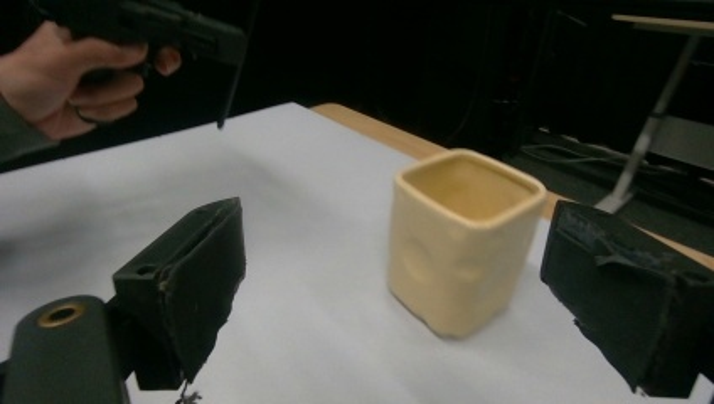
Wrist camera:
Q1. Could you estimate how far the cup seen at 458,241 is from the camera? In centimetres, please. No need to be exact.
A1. 21 centimetres

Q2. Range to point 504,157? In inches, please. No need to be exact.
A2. 74 inches

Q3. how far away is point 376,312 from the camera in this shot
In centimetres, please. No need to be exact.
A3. 29 centimetres

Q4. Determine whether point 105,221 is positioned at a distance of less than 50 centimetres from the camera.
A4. Yes

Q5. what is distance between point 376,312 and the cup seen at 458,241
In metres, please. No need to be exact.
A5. 0.11 metres

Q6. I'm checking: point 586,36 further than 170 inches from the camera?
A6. No

